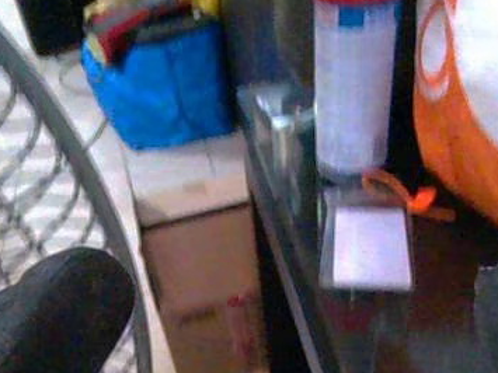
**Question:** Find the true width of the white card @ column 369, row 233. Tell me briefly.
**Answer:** Roughly 51 millimetres.

